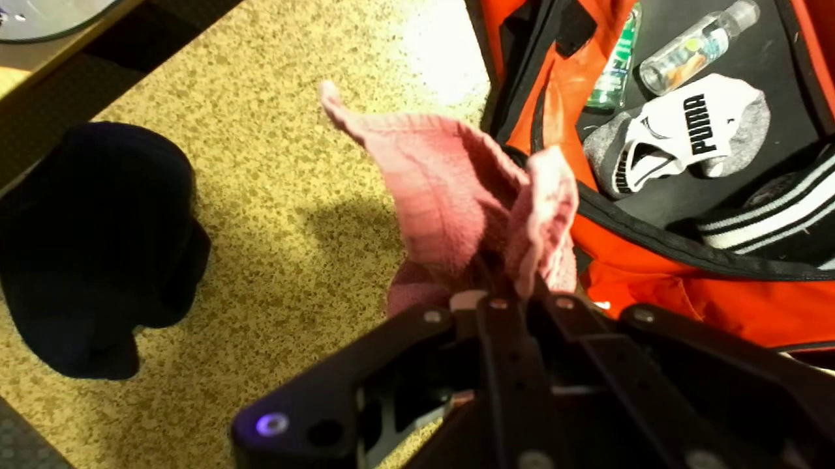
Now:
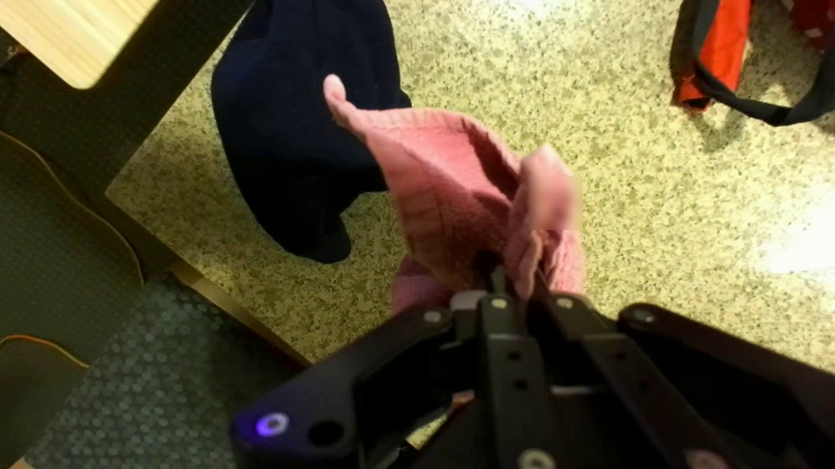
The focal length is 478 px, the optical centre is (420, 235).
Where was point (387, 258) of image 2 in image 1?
[176, 380]
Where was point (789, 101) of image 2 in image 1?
hidden
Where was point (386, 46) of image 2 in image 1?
[177, 200]
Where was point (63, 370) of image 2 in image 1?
out of view
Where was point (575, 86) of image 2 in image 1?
[366, 248]
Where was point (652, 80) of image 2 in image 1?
hidden
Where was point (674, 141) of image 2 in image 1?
hidden
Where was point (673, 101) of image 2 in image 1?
hidden
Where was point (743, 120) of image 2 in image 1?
hidden
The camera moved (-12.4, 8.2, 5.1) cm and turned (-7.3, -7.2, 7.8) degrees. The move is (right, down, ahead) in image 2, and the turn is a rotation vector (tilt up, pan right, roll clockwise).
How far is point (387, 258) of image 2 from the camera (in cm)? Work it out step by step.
Match in image 1: (176, 380)
Lens distortion: small
Without the rotation = (176, 380) rotated by (7.3, 7.2, -7.8) degrees = (270, 335)
Parallax in x = 270 - 387 = -117 px
Pixels from centre = 270 - 420 = -150 px
Depth = (focal length * move right - pixels from centre * move ahead) / parallax = (478 * (-12.4) - (-150) * 5.1) / (-117) = (-5927.2 - (-765)) / (-117) = -5162.2 / (-117) = 44.1 cm
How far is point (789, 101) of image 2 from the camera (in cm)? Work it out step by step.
Match in image 1: hidden, so can't triangulate
Estimated depth ~ 39.7 cm
